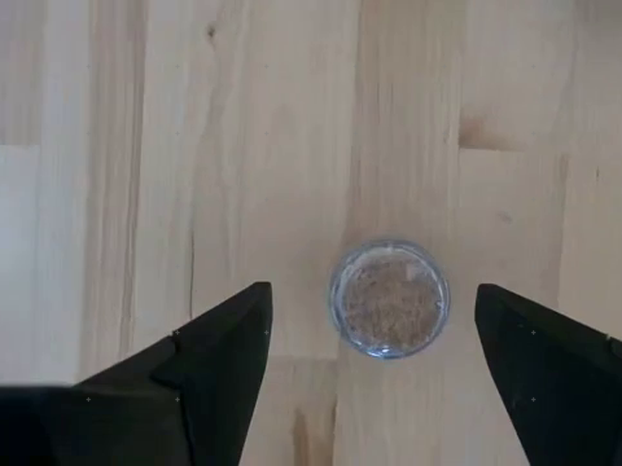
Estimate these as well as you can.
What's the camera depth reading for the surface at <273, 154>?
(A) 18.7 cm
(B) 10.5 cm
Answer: A
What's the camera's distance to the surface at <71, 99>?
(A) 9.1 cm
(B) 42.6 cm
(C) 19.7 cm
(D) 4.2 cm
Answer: C
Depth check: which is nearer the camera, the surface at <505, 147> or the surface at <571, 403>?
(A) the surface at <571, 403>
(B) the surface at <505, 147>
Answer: A
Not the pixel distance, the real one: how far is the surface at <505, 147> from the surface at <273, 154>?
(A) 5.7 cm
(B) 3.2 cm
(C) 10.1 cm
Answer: C
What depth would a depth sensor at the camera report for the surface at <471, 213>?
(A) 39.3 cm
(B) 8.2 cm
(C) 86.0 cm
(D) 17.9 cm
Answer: D
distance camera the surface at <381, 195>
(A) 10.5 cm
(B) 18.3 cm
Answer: B
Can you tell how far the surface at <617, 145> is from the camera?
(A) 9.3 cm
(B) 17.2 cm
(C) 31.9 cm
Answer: B
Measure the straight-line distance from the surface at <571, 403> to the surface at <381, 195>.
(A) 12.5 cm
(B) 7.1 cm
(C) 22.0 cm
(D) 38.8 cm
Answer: A
